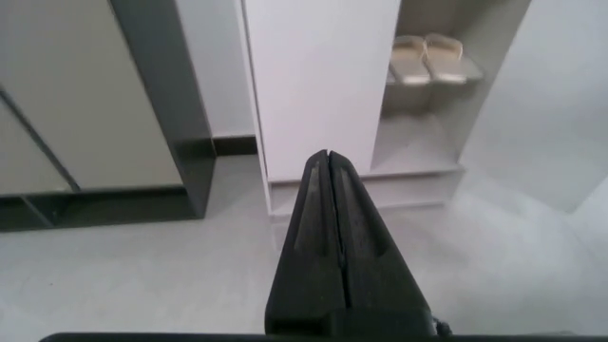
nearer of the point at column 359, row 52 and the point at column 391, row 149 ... the point at column 359, row 52
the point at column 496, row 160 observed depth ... 80 centimeters
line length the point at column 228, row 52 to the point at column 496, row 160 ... 79 centimeters
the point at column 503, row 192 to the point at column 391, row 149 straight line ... 41 centimeters
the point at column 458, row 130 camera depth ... 90 centimeters
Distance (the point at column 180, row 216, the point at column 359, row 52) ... 67 centimeters
